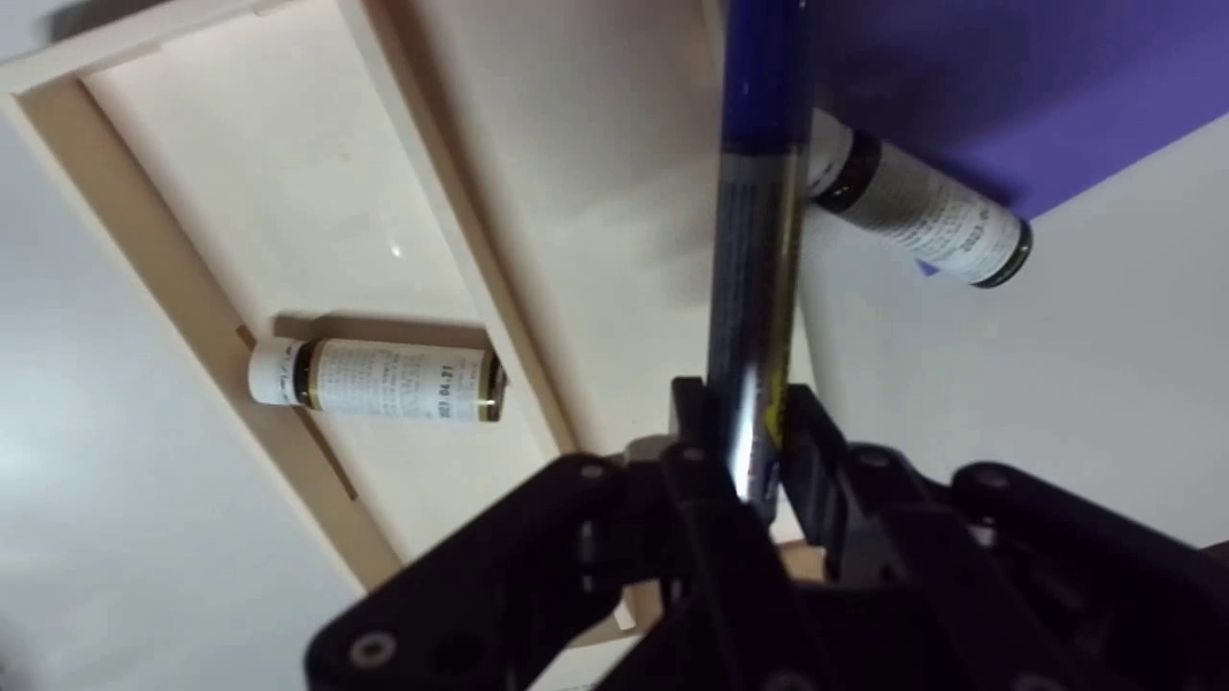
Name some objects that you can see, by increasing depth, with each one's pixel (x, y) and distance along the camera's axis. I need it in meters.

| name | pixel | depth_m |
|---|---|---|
| small white labeled bottle | [863, 179] | 0.189 |
| purple sheet | [1031, 105] | 0.204 |
| white wooden tray | [531, 180] | 0.210 |
| small white labeled bottle | [326, 375] | 0.221 |

